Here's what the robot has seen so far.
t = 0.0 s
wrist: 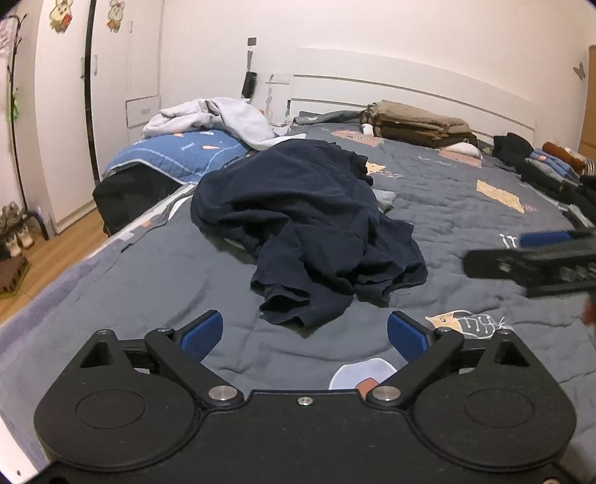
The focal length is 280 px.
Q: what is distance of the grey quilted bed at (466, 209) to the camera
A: 61.9 cm.
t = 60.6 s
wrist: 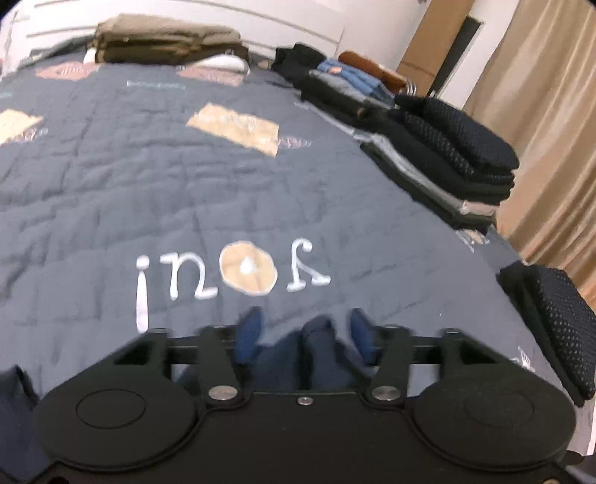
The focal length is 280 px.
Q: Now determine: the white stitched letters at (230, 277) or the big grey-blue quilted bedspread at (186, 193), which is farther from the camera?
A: The big grey-blue quilted bedspread.
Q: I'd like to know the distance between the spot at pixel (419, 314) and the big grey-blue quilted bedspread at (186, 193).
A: 31.5 cm.
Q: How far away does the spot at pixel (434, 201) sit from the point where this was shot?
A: 55.5 cm.
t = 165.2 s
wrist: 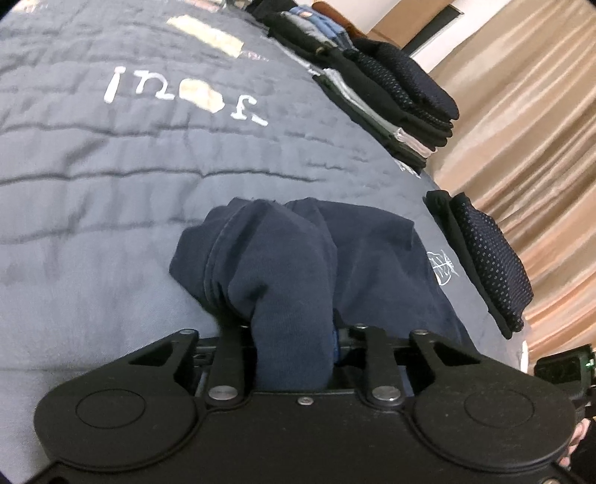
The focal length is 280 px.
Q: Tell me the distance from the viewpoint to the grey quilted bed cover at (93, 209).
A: 11.9 cm.
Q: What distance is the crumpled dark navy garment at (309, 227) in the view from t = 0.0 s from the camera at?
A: 32.4 cm.
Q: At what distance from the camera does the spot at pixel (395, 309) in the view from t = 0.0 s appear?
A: 30.3 cm.
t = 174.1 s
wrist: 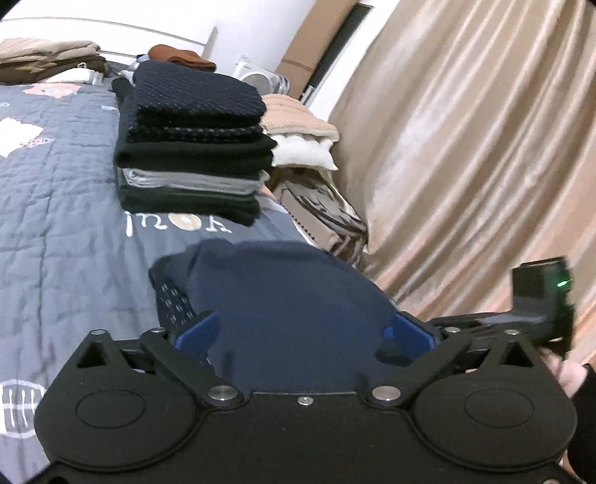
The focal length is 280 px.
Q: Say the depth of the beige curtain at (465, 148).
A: 85.8 cm.
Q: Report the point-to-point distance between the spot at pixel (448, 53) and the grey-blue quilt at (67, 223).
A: 132.4 cm.
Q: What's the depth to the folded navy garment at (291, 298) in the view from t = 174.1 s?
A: 29.1 cm.
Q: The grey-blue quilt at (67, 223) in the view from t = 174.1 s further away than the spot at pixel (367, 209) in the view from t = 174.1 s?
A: No.
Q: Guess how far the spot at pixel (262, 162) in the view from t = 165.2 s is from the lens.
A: 26.0 cm.
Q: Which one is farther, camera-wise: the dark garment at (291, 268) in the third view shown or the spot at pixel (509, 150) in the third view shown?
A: The spot at pixel (509, 150) in the third view shown.
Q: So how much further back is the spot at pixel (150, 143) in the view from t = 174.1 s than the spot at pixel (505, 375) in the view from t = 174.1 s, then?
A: 30.0 cm.
